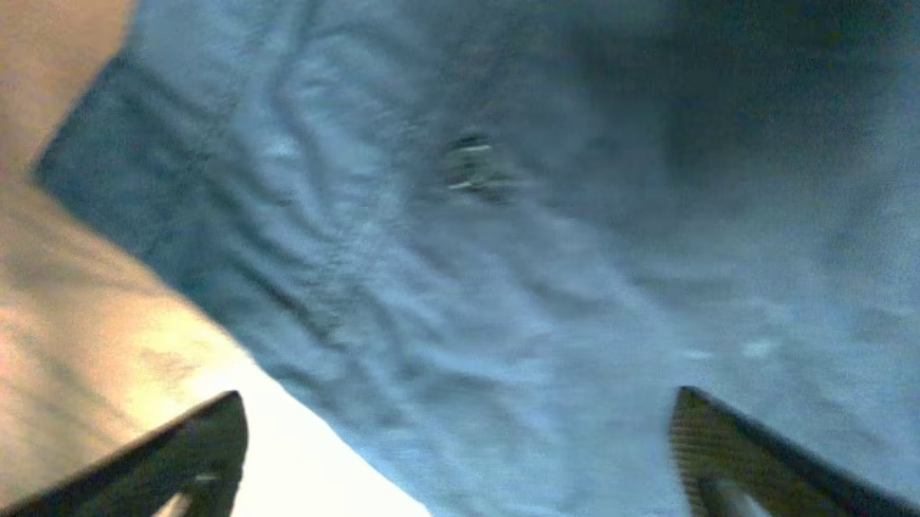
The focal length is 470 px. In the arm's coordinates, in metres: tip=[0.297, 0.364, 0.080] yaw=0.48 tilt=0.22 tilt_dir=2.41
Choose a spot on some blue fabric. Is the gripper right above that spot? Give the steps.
Blue fabric: pixel (490, 328)
Where the gripper would land: (474, 293)
Offset right in the picture: about 0.006 m
Offset up in the picture: about -0.014 m
Picture right, in the arm's axes = (cos(yaw), sin(yaw)) = (cos(0.48), sin(0.48)) = (0.887, 0.462)
Picture up, in the arm's axes = (-sin(yaw), cos(yaw)) = (-0.462, 0.887)
Move = offset right * picture right + offset up * picture up = 0.006 * (0.887, 0.462) + (-0.014) * (-0.462, 0.887) = (0.012, -0.010) m
New position = tip + move = (0.297, 0.364) + (0.012, -0.010) = (0.309, 0.354) m
Length of the move = sqrt(0.012^2 + (-0.010)^2) = 0.016 m
Lined up (within 0.02 m)? 0.016 < 0.02, so yes
